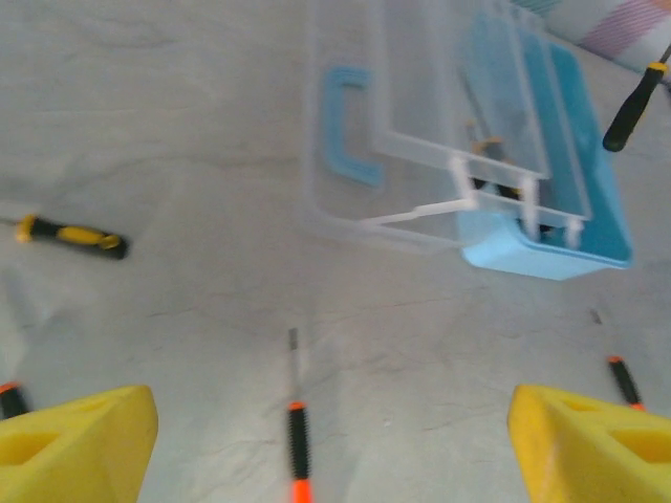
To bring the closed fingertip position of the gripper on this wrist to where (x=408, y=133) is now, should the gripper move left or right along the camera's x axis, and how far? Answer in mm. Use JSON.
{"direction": "right", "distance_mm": 45}

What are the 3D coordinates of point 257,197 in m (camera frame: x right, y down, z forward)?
(-0.057, -0.044, 0.326)

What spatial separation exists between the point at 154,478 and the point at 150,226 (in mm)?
159

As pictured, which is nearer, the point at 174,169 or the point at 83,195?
the point at 83,195

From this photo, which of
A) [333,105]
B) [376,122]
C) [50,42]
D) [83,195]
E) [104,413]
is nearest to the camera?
[104,413]

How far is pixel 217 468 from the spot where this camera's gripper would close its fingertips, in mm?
198

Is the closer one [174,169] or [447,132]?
[447,132]

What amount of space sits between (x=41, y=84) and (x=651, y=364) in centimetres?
62.7

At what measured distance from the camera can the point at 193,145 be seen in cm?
32.0

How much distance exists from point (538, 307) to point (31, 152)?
445mm

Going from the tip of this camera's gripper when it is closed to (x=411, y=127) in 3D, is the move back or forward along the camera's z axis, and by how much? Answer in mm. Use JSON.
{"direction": "forward", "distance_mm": 149}

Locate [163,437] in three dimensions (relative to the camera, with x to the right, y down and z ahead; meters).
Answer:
(-0.100, 0.111, 0.245)

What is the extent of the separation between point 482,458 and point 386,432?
89 mm

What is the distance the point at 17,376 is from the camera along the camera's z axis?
228mm

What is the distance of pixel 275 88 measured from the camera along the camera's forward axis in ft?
1.220

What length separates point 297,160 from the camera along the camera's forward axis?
0.354 meters

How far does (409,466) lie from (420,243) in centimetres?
18.3

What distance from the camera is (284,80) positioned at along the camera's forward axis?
0.380 meters

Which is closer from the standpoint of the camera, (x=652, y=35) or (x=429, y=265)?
(x=429, y=265)

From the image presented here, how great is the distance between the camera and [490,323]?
0.375m

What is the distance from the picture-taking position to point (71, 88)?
29.8 centimetres

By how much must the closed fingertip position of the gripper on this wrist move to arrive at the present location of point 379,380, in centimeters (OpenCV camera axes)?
(3.7, 6.2, 22.0)

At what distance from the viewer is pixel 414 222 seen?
0.380 m

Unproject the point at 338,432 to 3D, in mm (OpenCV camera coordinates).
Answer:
(6, 126, 287)

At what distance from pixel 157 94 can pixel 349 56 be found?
0.201 m

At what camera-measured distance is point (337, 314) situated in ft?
1.045

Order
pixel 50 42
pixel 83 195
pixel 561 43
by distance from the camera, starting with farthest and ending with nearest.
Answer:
1. pixel 561 43
2. pixel 50 42
3. pixel 83 195
